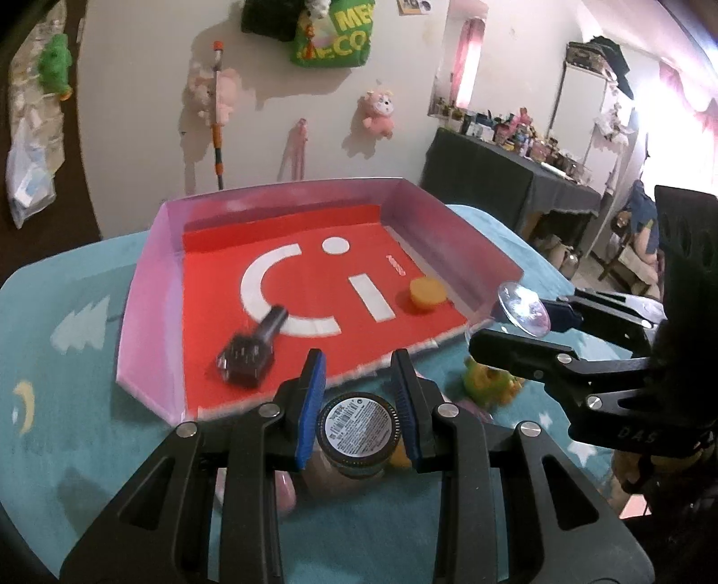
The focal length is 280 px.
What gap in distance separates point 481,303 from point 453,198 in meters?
1.243

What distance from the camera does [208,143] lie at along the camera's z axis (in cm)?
95.6

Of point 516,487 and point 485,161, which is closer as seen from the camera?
point 516,487

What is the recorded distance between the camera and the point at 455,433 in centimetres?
6.6

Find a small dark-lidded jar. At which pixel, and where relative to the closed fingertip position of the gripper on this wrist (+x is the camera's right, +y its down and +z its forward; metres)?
(356, 426), offset (0.000, 0.015, -0.041)

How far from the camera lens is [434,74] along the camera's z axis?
110.8cm

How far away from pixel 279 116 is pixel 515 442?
1.293 meters

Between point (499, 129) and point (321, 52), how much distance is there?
1.142m

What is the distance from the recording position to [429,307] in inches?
9.98

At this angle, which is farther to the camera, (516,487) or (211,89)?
(211,89)

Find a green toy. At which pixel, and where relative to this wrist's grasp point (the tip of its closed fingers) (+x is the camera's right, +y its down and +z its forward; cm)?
[488,382], offset (9.8, 3.6, 5.0)

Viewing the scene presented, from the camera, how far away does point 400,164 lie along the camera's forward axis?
143.0 centimetres

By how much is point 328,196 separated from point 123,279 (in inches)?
10.80

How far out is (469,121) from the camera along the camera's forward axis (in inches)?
49.49

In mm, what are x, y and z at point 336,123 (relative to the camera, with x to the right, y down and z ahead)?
(-93, -766, 1138)

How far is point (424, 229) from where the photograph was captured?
34.5cm

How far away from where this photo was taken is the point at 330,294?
0.878ft

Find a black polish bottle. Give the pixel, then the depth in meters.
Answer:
[250, 355], 0.176 meters

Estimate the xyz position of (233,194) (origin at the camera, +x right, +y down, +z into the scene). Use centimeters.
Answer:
(-13.7, -10.3, 27.5)

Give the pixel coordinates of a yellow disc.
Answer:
(428, 294)

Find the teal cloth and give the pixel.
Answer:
(80, 359)

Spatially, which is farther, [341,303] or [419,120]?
[419,120]
